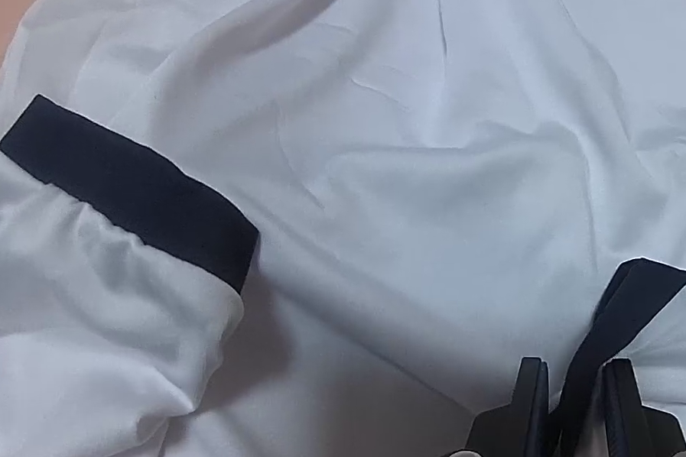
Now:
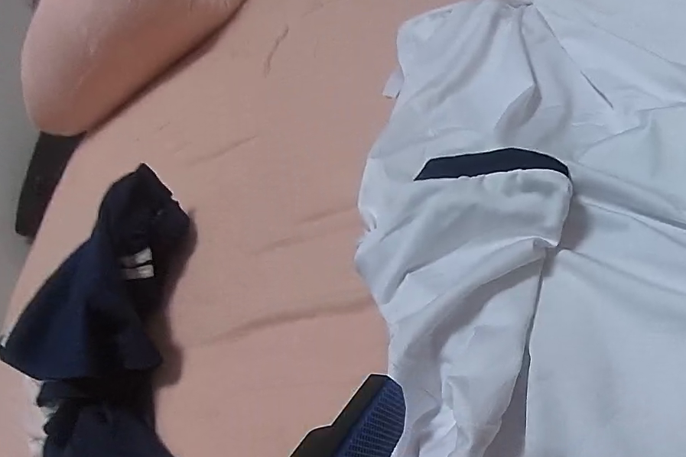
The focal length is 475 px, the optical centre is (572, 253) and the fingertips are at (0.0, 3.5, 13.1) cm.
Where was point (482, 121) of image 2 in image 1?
[215, 2]
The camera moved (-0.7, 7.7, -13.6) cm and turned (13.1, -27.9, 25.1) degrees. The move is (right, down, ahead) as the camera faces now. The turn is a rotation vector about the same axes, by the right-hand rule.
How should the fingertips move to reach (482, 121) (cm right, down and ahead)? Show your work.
Match in image 1: (215, 2)
Lens distortion: large, but it mostly cancels out here
With the camera's turn undone = (215, 2) rotated by (-13.1, 27.9, -25.1) degrees = (470, 248)
Shift in y = 248 - 121 = 127 px
Pixels from centre = 248 - 253 = -5 px
Depth = (focal length * move down - pixels from centre * move ahead) / shift = (475 * 7.7 - (-5) * (-13.6)) / 127 = (3657.5 - 68) / 127 = 3589.5 / 127 = 28.3 cm
Right of the camera: about -5.6 cm
Down from the camera: about -8.2 cm
From the fingertips = (right, down, depth) - fingertips = (-5.6, -8.2, 28.3) - (0.0, 3.5, 13.1) = (-5.6, -11.7, 15.2) cm
Between the fingers? no
